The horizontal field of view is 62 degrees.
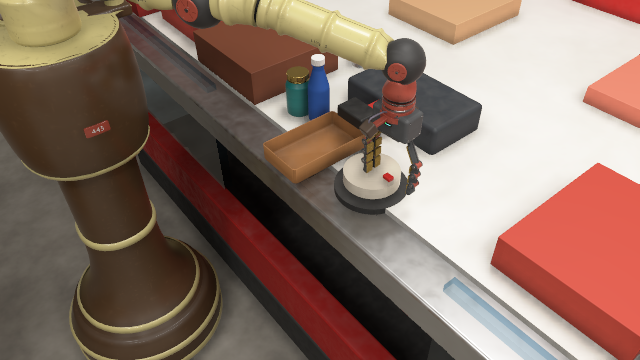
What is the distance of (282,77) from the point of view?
4.857ft

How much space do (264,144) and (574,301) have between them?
731 millimetres

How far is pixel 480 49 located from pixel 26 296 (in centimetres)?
196.6

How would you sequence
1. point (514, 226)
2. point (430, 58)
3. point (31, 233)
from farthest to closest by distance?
point (31, 233) > point (430, 58) > point (514, 226)

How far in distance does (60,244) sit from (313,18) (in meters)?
1.901

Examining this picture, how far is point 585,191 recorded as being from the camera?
107.7cm

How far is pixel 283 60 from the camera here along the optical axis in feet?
4.766

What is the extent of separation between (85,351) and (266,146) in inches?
43.76

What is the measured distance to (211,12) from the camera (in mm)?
1007

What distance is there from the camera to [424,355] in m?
1.737

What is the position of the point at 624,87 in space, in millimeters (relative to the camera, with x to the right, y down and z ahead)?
(809, -246, 1417)

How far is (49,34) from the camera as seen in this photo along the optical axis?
1.198m

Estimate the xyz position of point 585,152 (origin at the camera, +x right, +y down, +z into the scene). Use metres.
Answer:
(0.645, -0.067, 1.295)

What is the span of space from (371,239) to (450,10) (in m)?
0.974

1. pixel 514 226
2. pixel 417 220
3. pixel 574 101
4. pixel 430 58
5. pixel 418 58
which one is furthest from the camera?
pixel 430 58

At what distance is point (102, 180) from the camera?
147.6cm

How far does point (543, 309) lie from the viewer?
964mm

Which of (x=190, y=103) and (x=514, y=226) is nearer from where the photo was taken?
(x=514, y=226)

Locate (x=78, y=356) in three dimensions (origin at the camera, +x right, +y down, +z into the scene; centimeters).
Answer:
(-88.4, 64.6, 195.2)

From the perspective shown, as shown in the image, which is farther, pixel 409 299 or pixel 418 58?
pixel 409 299

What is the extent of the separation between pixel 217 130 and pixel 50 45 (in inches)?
17.74

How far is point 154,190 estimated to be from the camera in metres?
2.616

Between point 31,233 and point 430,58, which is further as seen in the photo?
point 31,233
